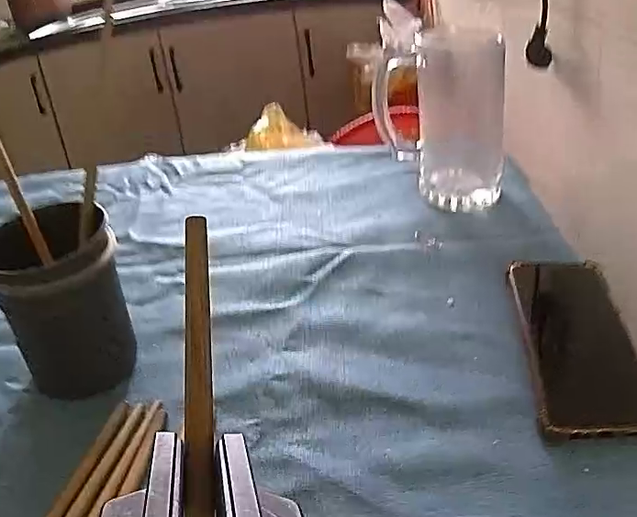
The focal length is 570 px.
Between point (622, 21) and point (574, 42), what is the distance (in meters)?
0.122

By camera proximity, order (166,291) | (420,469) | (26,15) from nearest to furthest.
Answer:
(420,469), (166,291), (26,15)

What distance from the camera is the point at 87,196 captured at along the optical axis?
308 mm

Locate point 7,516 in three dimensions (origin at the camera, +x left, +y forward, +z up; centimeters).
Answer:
(15.8, 24.1, -13.7)

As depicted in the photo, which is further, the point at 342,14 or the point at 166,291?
the point at 342,14

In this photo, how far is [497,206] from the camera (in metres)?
0.500

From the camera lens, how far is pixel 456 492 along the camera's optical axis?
26.0 centimetres

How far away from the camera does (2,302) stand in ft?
0.911

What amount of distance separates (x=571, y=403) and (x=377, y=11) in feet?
4.262

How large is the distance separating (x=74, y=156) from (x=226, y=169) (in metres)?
1.186

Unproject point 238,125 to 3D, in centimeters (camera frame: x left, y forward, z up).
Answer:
(21.6, 154.7, 37.5)

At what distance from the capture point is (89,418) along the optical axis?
0.996 ft

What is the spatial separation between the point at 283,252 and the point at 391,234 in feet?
0.299

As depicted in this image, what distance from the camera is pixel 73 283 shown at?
0.910ft

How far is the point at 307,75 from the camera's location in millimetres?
1472

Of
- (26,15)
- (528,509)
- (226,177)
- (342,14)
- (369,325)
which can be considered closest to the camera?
(528,509)

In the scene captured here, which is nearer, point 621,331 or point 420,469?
point 420,469

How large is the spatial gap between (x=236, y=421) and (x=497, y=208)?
316 millimetres

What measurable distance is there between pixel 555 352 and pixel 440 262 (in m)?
0.127

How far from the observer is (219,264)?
17.26 inches

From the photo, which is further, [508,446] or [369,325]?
[369,325]

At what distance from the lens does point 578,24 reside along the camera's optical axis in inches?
22.16

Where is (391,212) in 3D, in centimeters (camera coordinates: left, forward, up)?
(-6.5, 49.5, 4.0)
